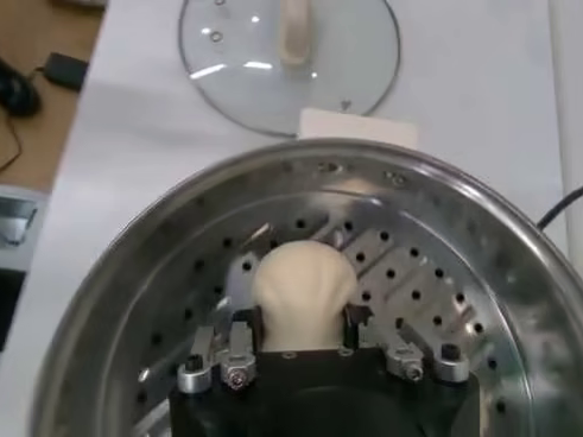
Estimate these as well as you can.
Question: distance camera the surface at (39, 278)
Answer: about 16 in

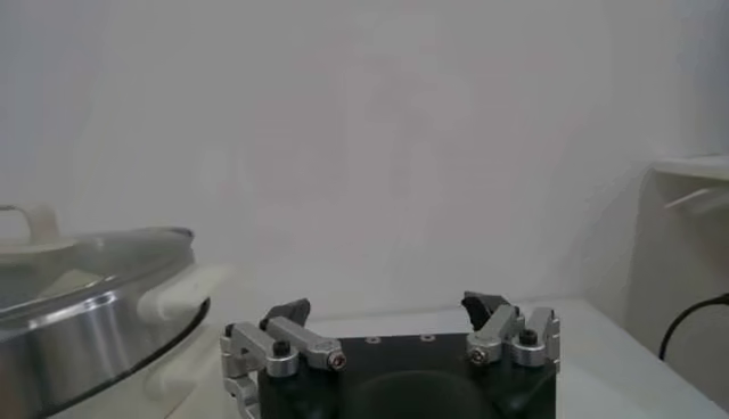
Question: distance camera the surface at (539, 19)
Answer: about 21 in

